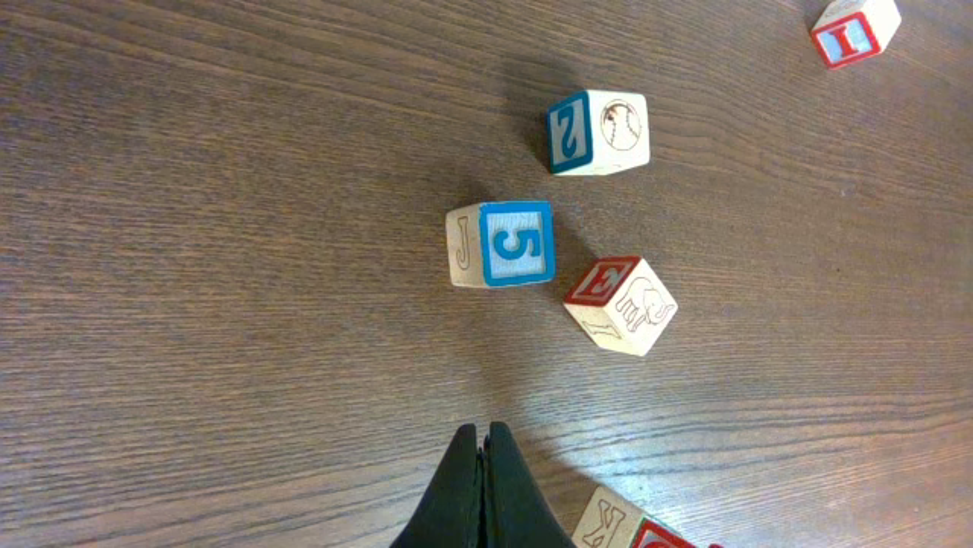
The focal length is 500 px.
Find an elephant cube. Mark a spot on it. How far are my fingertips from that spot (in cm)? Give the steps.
Where the fingertips would meet: pixel (483, 449), depth ≈ 9.5 cm
Elephant cube: pixel (624, 306), depth ≈ 20.3 cm
Forward = object depth - fingertip depth = 20.3 - 9.5 = 10.8 cm
Right of the fingertips ≈ 5.6 cm
Down from the fingertips ≈ -2.1 cm
Total distance = √(forward² + right² + down²) = √(10.8² + 5.6² + (-2.1)²) = 12.3 cm
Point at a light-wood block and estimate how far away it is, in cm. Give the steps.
Pixel: (599, 119)
Edge pixels: (550, 134), (648, 129)
Apparent size = √((648 - 550)² + (134 - 129)²) = 98 px
Real size ≈ 4.1 cm
Distance = focal length · real size / apparent size = 500 · 4.1 / 98 = 20.9 cm
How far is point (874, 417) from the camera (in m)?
0.348
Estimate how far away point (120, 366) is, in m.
0.152
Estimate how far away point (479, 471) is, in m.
0.080
